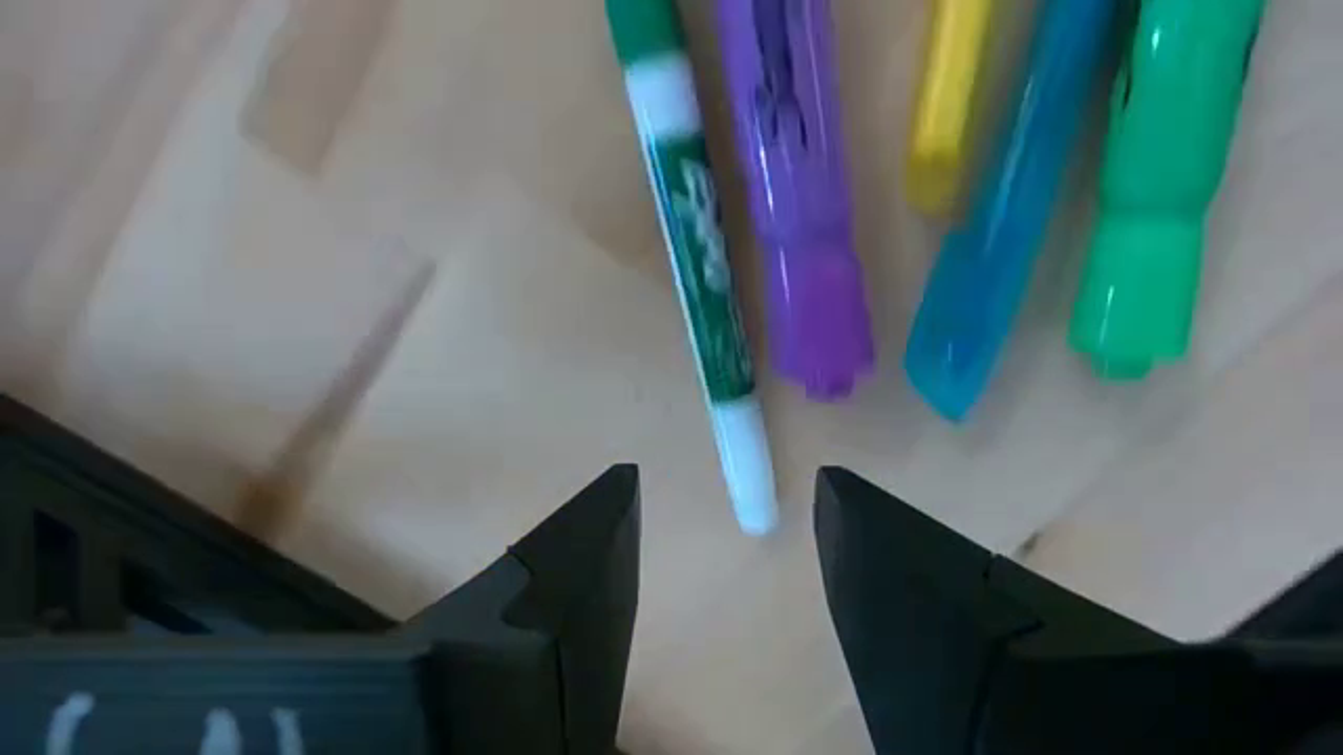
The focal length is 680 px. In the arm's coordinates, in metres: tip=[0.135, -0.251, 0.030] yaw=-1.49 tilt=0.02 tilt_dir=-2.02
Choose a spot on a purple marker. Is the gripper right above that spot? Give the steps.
Purple marker: pixel (836, 353)
Going straight down, the gripper lands at: (724, 425)
Error right in the image: about 0.020 m
Error up in the image: about 0.017 m
Image right, in the arm's axes = (cos(yaw), sin(yaw)) = (cos(-1.49), sin(-1.49)) = (0.081, -0.997)
Image up, in the arm's axes = (-sin(yaw), cos(yaw)) = (0.997, 0.081)
Move = error right * image right + error up * image up = 0.020 * (0.081, -0.997) + 0.017 * (0.997, 0.081) = (0.019, -0.019) m
Target = tip + move = (0.135, -0.251) + (0.019, -0.019) = (0.154, -0.270) m
Length of the move = sqrt(0.019^2 + (-0.019)^2) = 0.027 m
Lined up (within 0.02 m)? 0.027 >= 0.02, so no
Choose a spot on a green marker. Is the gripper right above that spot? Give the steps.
Green marker: pixel (1186, 66)
Going straight down, the gripper lands at: (724, 425)
Error right in the image: about 0.066 m
Error up in the image: about 0.065 m
Image right, in the arm's axes = (cos(yaw), sin(yaw)) = (cos(-1.49), sin(-1.49)) = (0.081, -0.997)
Image up, in the arm's axes = (-sin(yaw), cos(yaw)) = (0.997, 0.081)
Move = error right * image right + error up * image up = 0.066 * (0.081, -0.997) + 0.065 * (0.997, 0.081) = (0.070, -0.061) m
Target = tip + move = (0.135, -0.251) + (0.070, -0.061) = (0.205, -0.312) m
Length of the move = sqrt(0.070^2 + (-0.061)^2) = 0.093 m
Lined up (within 0.02 m)? 0.093 >= 0.02, so no
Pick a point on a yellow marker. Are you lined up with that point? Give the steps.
Yellow marker: pixel (939, 137)
Going straight down, the gripper lands at: (724, 425)
Error right in the image: about 0.035 m
Error up in the image: about 0.055 m
Image right, in the arm's axes = (cos(yaw), sin(yaw)) = (cos(-1.49), sin(-1.49)) = (0.081, -0.997)
Image up, in the arm's axes = (-sin(yaw), cos(yaw)) = (0.997, 0.081)
Move = error right * image right + error up * image up = 0.035 * (0.081, -0.997) + 0.055 * (0.997, 0.081) = (0.058, -0.030) m
Target = tip + move = (0.135, -0.251) + (0.058, -0.030) = (0.193, -0.281) m
Length of the move = sqrt(0.058^2 + (-0.030)^2) = 0.065 m
Lined up (within 0.02 m)? 0.065 >= 0.02, so no
